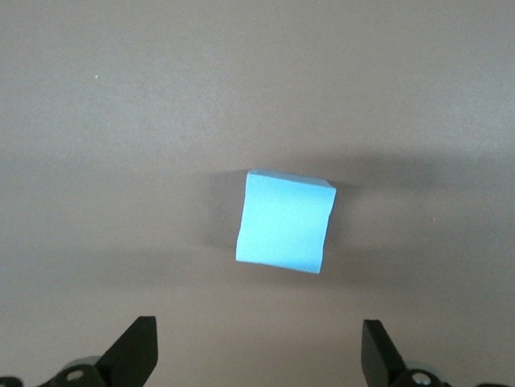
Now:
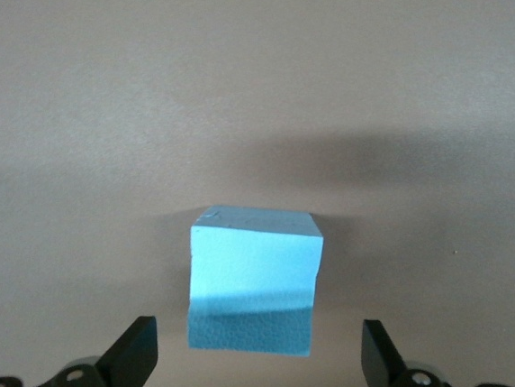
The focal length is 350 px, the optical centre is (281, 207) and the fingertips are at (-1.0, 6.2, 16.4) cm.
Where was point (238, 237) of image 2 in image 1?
[278, 184]
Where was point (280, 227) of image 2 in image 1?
[306, 181]
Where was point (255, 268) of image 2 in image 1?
[287, 207]
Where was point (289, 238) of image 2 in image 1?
[313, 188]
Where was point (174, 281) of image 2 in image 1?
[220, 227]
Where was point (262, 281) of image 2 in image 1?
[291, 218]
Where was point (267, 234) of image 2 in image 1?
[298, 184]
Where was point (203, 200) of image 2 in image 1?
[248, 164]
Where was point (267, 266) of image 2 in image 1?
[296, 207]
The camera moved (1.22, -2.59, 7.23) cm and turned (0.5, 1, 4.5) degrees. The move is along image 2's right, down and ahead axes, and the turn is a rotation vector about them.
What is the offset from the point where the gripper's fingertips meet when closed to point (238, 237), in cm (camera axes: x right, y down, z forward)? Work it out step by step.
Same point in image 1: (278, 184)
Lens distortion: small
Corrected for the turn = (278, 184) rotated by (-0.5, -1, -4.5) degrees = (270, 188)
Shift in y = 188 − 237 = -49 px
Pixels from centre = 188 − 207 = -19 px
Depth = (focal length × move down − pixels from centre × move ahead) ÷ shift = (350 × (-2.59) − (-19) × 7.23) ÷ (-49) = (-906.5 − (-137.37)) ÷ (-49) = -769.13 ÷ (-49) = 15.7 cm
Right of the camera = (x − centre x) × depth ÷ focal length = (238 − 281) × 15.7 ÷ 350 = -1.9 cm
Down from the camera = (y − centre y) × depth ÷ focal length = (237 − 207) × 15.7 ÷ 350 = 1.3 cm
From the fingertips = (right, down, depth) − fingertips = (-1.9, 1.3, 15.7) − (-1.0, 6.2, 16.4) = (-0.9, -4.9, -0.7) cm
If I closed now, would that point be between the fingertips? no
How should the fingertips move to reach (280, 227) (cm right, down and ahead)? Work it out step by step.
Same point in image 1: (306, 181)
Lens distortion: small
Corrected for the turn = (306, 181) rotated by (-0.5, -1, -4.5) degrees = (298, 182)
Shift in y = 182 − 227 = -45 px
Pixels from centre = 182 − 207 = -25 px
Depth = (focal length × move down − pixels from centre × move ahead) ÷ shift = (350 × (-2.59) − (-25) × 7.23) ÷ (-45) = (-906.5 − (-180.75)) ÷ (-45) = -725.75 ÷ (-45) = 16.1 cm
Right of the camera = (x − centre x) × depth ÷ focal length = (280 − 281) × 16.1 ÷ 350 = 0.0 cm
Down from the camera = (y − centre y) × depth ÷ focal length = (227 − 207) × 16.1 ÷ 350 = 0.9 cm
From the fingertips = (right, down, depth) − fingertips = (0.0, 0.9, 16.1) − (-1.0, 6.2, 16.4) = (1.0, -5.3, -0.3) cm
If I closed now, would that point be between the fingertips? no
